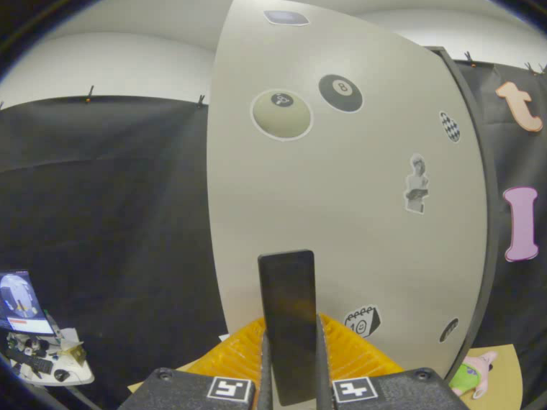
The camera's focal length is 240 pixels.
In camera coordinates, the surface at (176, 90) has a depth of 52.7 inches.
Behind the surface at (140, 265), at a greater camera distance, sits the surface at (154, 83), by 11.7 inches.
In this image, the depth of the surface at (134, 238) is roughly 36.6 inches.
